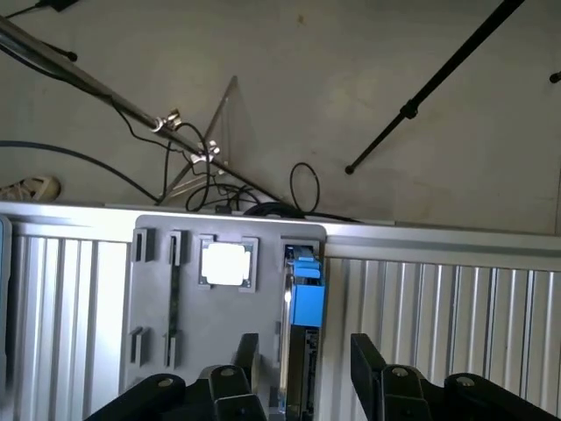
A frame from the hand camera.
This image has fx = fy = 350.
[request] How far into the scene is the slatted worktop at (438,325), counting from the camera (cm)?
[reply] Approximately 37.5 cm
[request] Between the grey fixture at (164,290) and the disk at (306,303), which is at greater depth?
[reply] The grey fixture
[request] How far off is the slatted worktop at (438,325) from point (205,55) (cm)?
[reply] Approximately 119.7 cm
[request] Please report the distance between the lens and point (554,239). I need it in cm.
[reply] Approximately 37.0 cm
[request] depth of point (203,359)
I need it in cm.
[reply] Approximately 37.6 cm
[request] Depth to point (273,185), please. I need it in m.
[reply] Approximately 1.221 m
